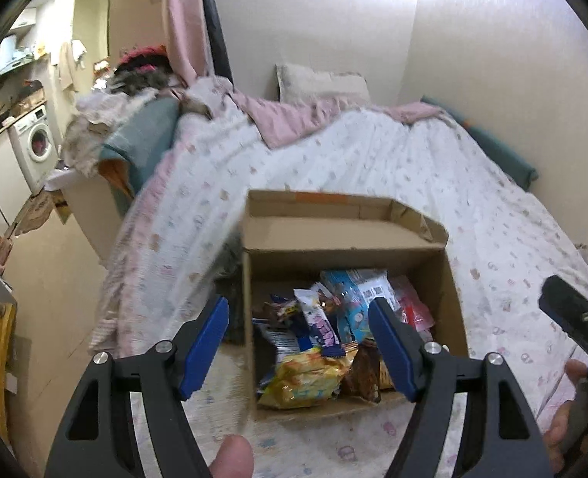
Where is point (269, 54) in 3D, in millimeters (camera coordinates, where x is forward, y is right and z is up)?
(1153, -160, 1148)

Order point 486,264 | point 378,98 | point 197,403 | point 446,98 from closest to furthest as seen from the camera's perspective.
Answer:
point 197,403
point 486,264
point 446,98
point 378,98

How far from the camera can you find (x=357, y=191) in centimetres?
57.5

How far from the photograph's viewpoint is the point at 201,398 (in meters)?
0.244

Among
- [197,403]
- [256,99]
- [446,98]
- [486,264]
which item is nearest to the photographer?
[197,403]

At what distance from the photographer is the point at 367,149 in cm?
70.7

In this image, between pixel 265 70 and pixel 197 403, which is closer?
pixel 197 403

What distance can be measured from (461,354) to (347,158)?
568mm

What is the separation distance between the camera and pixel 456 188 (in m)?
0.615

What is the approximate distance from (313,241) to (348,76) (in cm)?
153.1

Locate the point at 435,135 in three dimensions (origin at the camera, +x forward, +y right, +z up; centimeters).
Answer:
(89.0, 65.8, 48.2)

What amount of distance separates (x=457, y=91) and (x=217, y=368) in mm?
1658

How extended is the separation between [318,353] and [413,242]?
0.204 meters

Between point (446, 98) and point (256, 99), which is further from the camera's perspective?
point (446, 98)

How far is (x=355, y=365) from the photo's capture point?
0.788 ft

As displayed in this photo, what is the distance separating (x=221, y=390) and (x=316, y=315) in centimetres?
17.0

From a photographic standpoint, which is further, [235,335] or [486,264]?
[486,264]

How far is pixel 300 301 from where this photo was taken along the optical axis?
0.845 ft

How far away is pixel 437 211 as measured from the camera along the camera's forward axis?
51.7 centimetres

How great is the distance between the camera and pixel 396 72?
4.409ft

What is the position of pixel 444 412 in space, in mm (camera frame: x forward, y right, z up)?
(43, 42, -49)

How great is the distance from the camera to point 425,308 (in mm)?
321

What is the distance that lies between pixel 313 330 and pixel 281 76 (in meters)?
1.475
